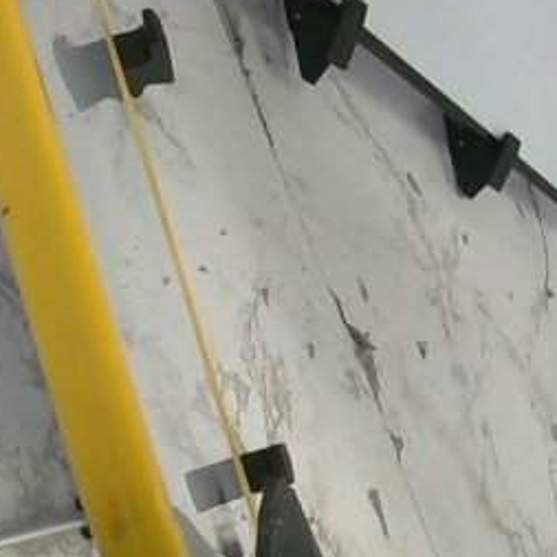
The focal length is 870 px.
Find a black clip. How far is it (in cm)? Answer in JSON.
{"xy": [326, 29], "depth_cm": 38.0}
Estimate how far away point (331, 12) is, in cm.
37.9
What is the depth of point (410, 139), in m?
0.471
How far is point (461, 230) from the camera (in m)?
0.484
